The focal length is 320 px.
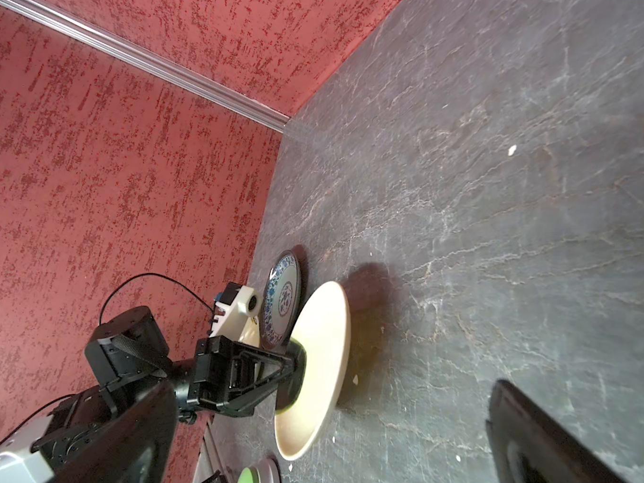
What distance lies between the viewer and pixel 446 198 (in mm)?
277

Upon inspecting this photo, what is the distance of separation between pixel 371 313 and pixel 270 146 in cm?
67.4

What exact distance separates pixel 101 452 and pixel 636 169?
9.64 inches

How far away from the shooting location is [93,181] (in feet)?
2.314

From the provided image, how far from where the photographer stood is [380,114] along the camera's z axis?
1.355ft

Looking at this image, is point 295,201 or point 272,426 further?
point 295,201

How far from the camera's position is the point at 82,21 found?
26.79 inches

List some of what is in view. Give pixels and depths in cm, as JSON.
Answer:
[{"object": "blue-patterned plate", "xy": [284, 295], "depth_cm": 55.0}]

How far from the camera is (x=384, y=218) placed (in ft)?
1.149

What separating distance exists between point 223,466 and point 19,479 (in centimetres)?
33.6

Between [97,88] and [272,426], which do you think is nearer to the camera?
[272,426]

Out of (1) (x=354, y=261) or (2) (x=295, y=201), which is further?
(2) (x=295, y=201)

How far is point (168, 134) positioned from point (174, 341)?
0.465m

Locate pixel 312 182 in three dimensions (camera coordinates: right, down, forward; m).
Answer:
(-0.018, -0.101, 0.571)

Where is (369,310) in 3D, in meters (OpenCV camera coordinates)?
(0.049, 0.066, 0.339)

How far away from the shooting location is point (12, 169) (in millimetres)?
644

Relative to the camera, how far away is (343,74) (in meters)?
0.573

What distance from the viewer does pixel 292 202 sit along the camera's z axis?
644 millimetres
